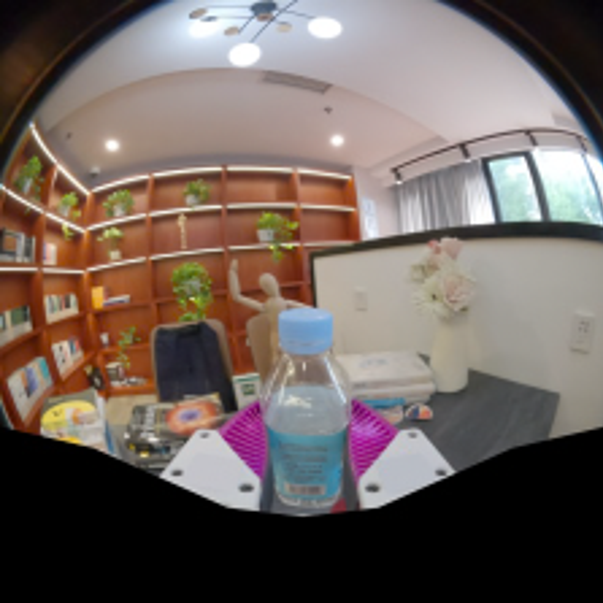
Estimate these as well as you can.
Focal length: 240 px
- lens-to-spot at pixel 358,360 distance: 58 cm
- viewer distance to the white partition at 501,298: 45 cm
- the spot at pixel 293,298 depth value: 267 cm
